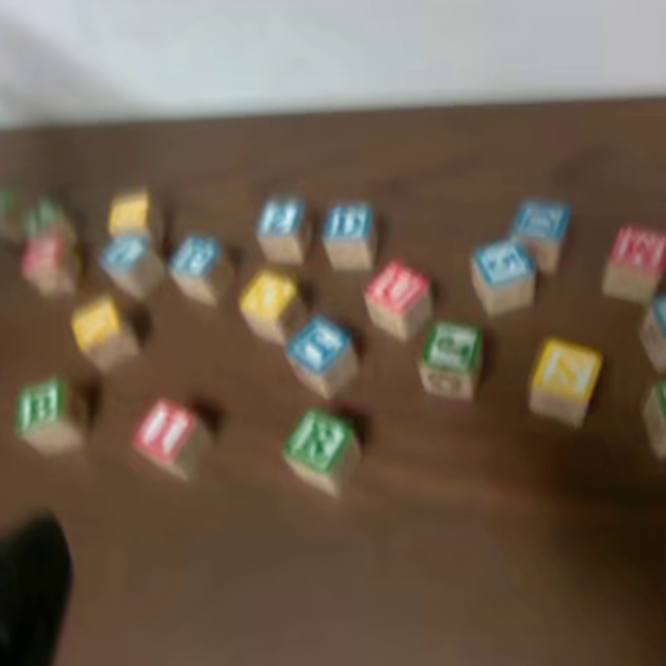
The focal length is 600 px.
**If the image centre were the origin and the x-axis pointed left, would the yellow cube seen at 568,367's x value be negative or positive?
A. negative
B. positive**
A. negative

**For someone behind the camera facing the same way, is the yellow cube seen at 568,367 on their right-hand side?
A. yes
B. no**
A. yes

